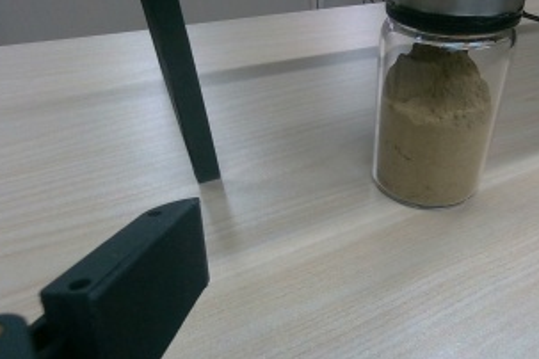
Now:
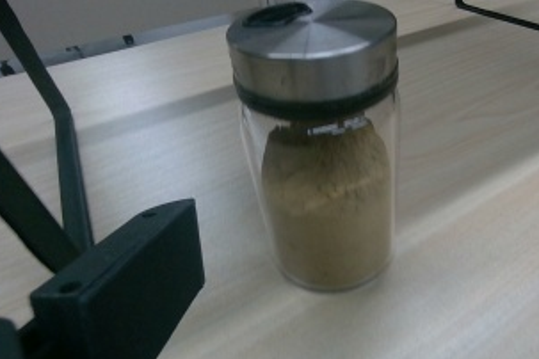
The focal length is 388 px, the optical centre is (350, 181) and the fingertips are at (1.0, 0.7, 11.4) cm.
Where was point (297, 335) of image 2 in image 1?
[400, 235]
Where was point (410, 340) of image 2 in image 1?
[485, 253]
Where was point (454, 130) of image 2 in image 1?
[521, 107]
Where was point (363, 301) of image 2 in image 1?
[453, 218]
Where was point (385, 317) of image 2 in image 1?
[472, 231]
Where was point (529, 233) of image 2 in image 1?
out of view
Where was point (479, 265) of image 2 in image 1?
out of view
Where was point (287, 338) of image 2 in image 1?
[390, 237]
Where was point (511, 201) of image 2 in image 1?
out of view
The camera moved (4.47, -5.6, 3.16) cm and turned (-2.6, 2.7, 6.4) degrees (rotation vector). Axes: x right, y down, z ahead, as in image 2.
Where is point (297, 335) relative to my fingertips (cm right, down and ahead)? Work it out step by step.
Same point in image 1: (400, 235)
Lens distortion: small
With the camera's turn undone = (400, 235) rotated by (2.6, -2.7, -6.4) degrees = (386, 212)
Parallax in y = 212 - 335 = -123 px
Pixels from centre = 212 - 181 = 31 px
Depth = (focal length × move down - pixels from centre × move ahead) / parallax = (388 × (-5.6) - 31 × 3.16) / (-123) = (-2172.8 - 97.96) / (-123) = -2270.76 / (-123) = 18.5 cm
Right of the camera = (x - centre x) × depth / focal length = (297 - 350) × 18.5 / 388 = -2.5 cm
Down from the camera = (y - centre y) × depth / focal length = (335 - 181) × 18.5 / 388 = 7.3 cm
Offset = (right, down, depth) - fingertips = (-2.5, 7.3, 18.5) - (1.0, 0.7, 11.4) = (-3.5, 6.6, 7.1) cm
Would the fingertips close on that exact spot? no
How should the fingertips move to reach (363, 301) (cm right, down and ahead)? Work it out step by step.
Same point in image 1: (453, 218)
Lens distortion: small
With the camera's turn undone = (453, 218) rotated by (2.6, -2.7, -6.4) degrees = (436, 189)
Parallax in y = 189 - 301 = -112 px
Pixels from centre = 189 - 181 = 8 px
Depth = (focal length × move down - pixels from centre × move ahead) / parallax = (388 × (-5.6) - 8 × 3.16) / (-112) = (-2172.8 - 25.28) / (-112) = -2198.08 / (-112) = 19.6 cm
Right of the camera = (x - centre x) × depth / focal length = (363 - 350) × 19.6 / 388 = 0.7 cm
Down from the camera = (y - centre y) × depth / focal length = (301 - 181) × 19.6 / 388 = 6.1 cm
Offset = (right, down, depth) - fingertips = (0.7, 6.1, 19.6) - (1.0, 0.7, 11.4) = (-0.3, 5.4, 8.2) cm
Would the fingertips close on that exact spot? no
